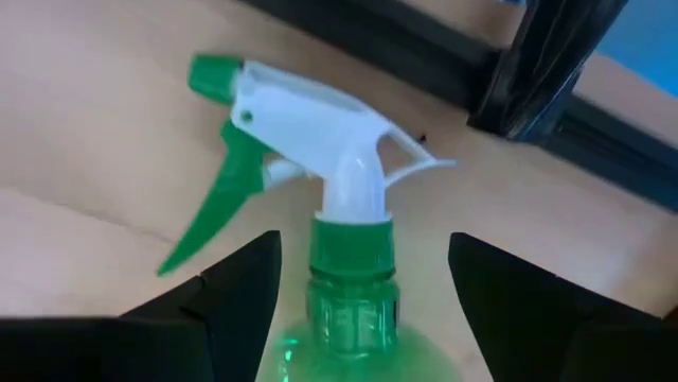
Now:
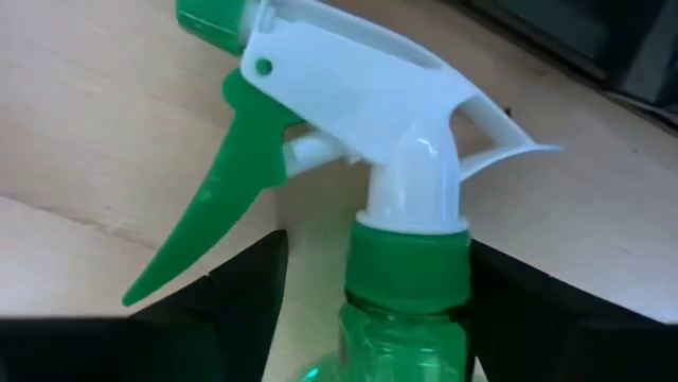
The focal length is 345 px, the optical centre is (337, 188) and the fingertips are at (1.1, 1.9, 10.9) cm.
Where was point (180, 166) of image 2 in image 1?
[187, 178]
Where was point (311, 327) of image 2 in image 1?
[290, 300]
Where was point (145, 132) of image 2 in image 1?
[159, 154]
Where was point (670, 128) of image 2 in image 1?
[542, 148]
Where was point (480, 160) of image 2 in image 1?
[398, 173]
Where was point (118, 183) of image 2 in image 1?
[141, 192]
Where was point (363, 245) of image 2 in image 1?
[319, 234]
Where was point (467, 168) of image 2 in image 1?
[389, 178]
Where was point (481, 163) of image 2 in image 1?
[399, 175]
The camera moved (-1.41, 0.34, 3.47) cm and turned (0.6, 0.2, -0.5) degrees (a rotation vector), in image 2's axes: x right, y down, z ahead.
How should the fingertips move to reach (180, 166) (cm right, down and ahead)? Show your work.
Same point in image 1: (187, 178)
Lens distortion: small, but the shift is too small to rely on once the turn is undone
Estimated depth ≈ 9.6 cm
Right of the camera = (x - centre x) · depth / focal length = (180 - 337) · 9.6 / 345 = -4.4 cm
Down from the camera = (y - centre y) · depth / focal length = (166 - 188) · 9.6 / 345 = -0.6 cm
Offset = (right, down, depth) - fingertips = (-4.4, -0.6, 9.6) - (1.1, 1.9, 10.9) = (-5.5, -2.5, -1.3) cm
Between the fingers? no
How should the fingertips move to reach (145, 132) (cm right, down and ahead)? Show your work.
Same point in image 1: (159, 154)
Lens distortion: small
Corrected for the turn = (159, 154) rotated by (-0.6, -0.2, 0.5) degrees = (158, 156)
Parallax in y = 156 - 132 = 24 px
Pixels from centre = 156 - 188 = -32 px
Depth = (focal length · move down - pixels from centre · move ahead) / parallax = (345 · 0.34 - (-32) · 3.47) / 24 = (117.3 - (-111.04)) / 24 = 228.34 / 24 = 9.5 cm
Right of the camera = (x - centre x) · depth / focal length = (145 - 337) · 9.5 / 345 = -5.3 cm
Down from the camera = (y - centre y) · depth / focal length = (132 - 188) · 9.5 / 345 = -1.5 cm
Offset = (right, down, depth) - fingertips = (-5.3, -1.5, 9.5) - (1.1, 1.9, 10.9) = (-6.4, -3.4, -1.4) cm
Between the fingers? no
